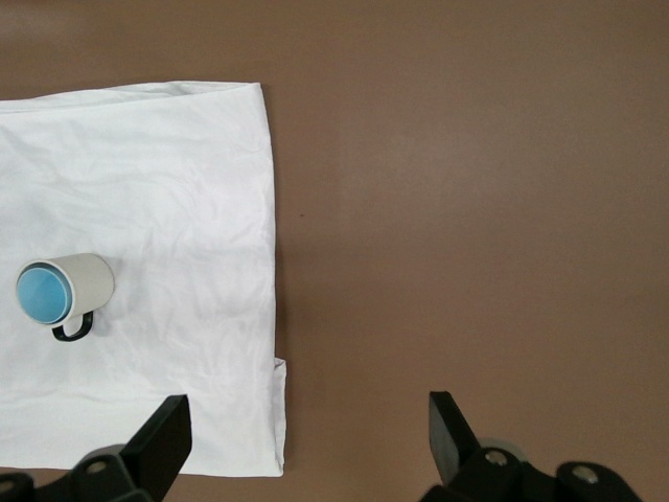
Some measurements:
the surface at 383,163 z-depth	0.582 meters
estimated 3D distance, the surface at 257,18 to the surface at 71,168	0.353 meters
the surface at 428,162 camera depth	0.578 meters
